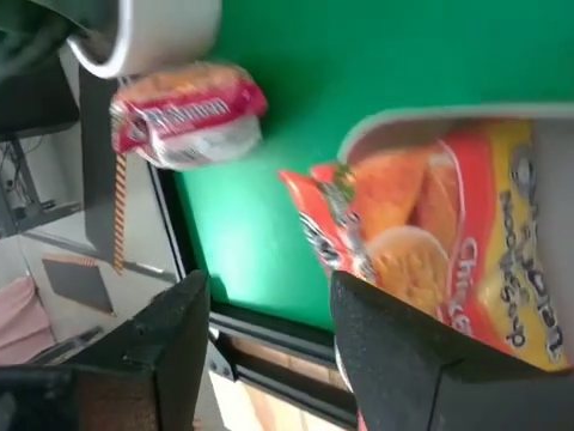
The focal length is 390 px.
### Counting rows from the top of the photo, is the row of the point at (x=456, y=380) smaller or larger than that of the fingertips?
The row number is larger for the point at (x=456, y=380).

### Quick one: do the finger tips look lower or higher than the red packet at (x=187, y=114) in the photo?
In the photo, the finger tips appear lower than the red packet at (x=187, y=114).

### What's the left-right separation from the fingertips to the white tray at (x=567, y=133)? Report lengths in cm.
The left-right offset of the white tray at (x=567, y=133) with respect to the end effector is 13 cm to the right.

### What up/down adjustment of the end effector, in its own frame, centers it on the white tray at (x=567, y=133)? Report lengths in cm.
The gripper's vertical error to the white tray at (x=567, y=133), expressed in its own frame, is 3 cm up.

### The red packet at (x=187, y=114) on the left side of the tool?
yes

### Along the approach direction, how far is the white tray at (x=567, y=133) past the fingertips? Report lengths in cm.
Along the tool axis, the white tray at (x=567, y=133) sits beyond the tool tip by 7 cm.

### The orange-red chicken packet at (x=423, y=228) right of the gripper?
yes

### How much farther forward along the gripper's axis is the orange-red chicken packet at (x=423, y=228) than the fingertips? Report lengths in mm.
To be level with the orange-red chicken packet at (x=423, y=228), the gripper must still advance 30 mm.

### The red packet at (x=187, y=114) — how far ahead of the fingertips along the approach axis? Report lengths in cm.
Looking down the gripper's axis, the fingertips are behind the red packet at (x=187, y=114) by 13 cm.

